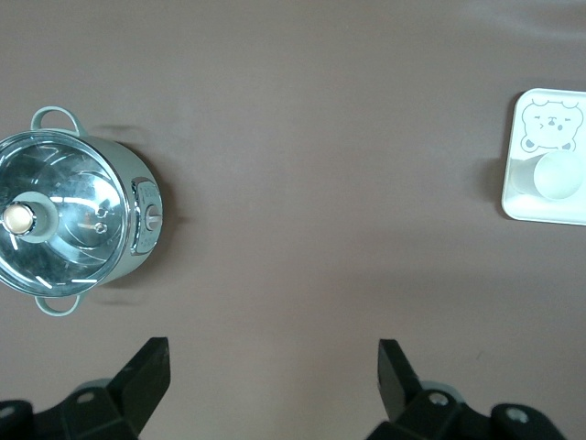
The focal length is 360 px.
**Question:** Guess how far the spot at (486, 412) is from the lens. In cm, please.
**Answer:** Roughly 65.3 centimeters.

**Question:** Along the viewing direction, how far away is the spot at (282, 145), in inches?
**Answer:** That's 24.4 inches.

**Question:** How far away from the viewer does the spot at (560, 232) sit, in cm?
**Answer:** 62.1 centimeters from the camera.

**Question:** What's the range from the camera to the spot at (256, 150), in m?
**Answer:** 0.622 meters, roughly.

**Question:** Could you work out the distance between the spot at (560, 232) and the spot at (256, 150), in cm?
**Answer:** Best guess: 55.5 centimeters.

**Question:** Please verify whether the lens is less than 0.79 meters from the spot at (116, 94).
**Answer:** Yes.

